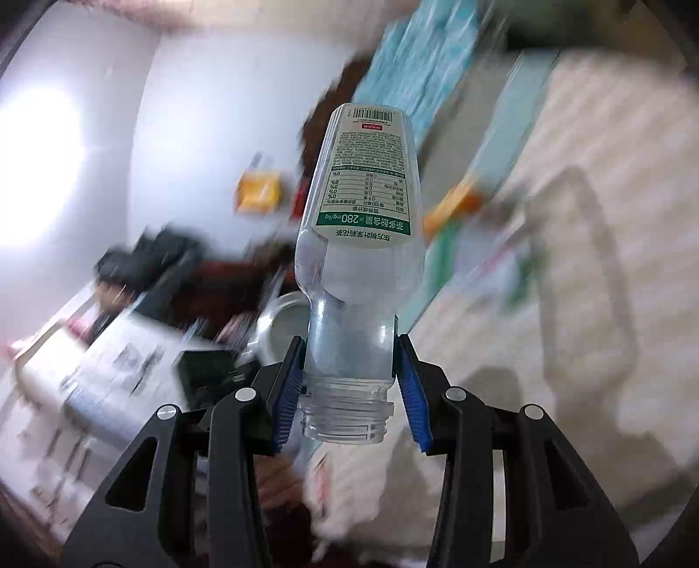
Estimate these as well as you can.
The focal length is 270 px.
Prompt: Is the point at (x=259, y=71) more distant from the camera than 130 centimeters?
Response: yes

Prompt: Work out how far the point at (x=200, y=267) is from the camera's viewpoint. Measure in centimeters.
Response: Looks like 219.4 centimeters.

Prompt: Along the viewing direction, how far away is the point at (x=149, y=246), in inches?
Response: Its depth is about 79.2 inches.

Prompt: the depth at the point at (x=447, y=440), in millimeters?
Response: Maybe 63 millimeters.

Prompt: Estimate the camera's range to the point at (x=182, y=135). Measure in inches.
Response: The point at (x=182, y=135) sits about 82.4 inches away.

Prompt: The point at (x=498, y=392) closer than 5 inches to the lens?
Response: no

